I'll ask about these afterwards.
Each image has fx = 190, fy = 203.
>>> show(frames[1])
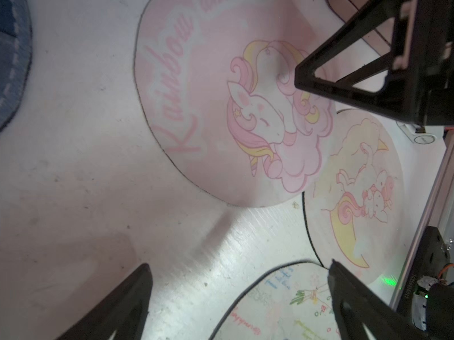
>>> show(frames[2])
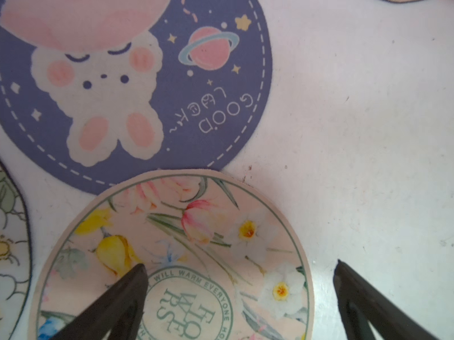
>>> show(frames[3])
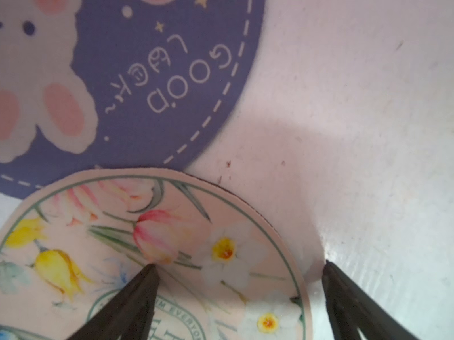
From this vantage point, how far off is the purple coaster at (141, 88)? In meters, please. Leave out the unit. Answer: 0.086
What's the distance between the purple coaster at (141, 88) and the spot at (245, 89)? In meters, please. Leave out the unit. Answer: 0.046
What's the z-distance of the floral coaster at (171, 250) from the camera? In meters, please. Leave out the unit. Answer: 0.097
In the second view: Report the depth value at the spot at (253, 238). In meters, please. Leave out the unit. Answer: 0.130
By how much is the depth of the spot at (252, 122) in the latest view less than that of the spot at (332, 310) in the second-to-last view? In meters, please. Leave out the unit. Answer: 0.047
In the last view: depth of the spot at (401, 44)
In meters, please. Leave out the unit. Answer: 0.076
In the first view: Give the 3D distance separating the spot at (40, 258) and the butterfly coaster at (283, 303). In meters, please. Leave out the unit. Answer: 0.158
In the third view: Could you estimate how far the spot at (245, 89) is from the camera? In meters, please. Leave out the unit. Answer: 0.084
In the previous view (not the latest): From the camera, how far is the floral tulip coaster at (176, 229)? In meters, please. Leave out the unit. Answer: 0.127
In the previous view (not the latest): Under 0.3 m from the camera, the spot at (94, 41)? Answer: Yes
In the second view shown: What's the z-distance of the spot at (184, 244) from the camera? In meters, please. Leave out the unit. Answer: 0.128
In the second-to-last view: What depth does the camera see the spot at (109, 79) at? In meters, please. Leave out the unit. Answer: 0.127
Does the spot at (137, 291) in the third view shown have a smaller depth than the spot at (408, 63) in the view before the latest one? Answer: Yes
